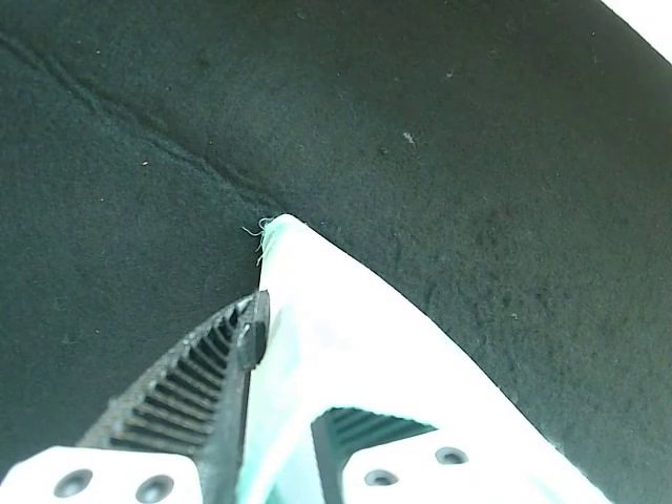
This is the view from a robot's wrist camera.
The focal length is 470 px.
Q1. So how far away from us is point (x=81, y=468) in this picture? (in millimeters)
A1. 71 millimeters.

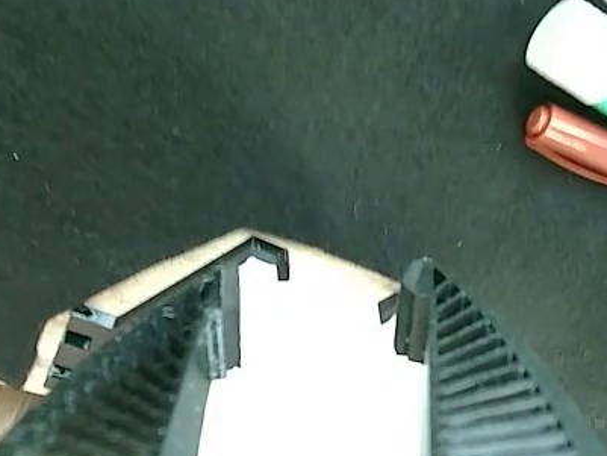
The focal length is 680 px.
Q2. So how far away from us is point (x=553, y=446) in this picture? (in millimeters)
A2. 91 millimeters.

